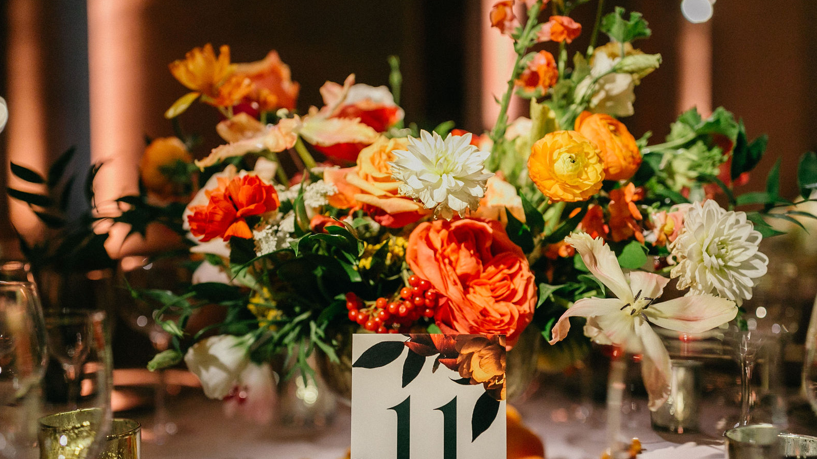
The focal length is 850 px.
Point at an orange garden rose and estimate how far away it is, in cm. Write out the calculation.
Position in the image: (473, 277)
Endpoints: (421, 223), (524, 327)
Apparent size = √((524 - 421)² + (327 - 223)²) = 146 px
Actual size ≈ 9.7 cm
Distance from the camera = focal length · actual size / apparent size = 850 · 9.7 / 146 = 56.5 cm
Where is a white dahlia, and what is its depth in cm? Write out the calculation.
Position in the image: (717, 252)
Endpoints: (685, 210), (749, 297)
Apparent size = √((749 - 685)² + (297 - 210)²) = 108 px
Actual size ≈ 7.0 cm
Distance from the camera = focal length · actual size / apparent size = 850 · 7.0 / 108 = 55.1 cm
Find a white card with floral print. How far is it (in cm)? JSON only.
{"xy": [427, 454], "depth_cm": 56.1}
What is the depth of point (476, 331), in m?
0.570
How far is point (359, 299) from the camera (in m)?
0.623
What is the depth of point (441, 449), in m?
0.562
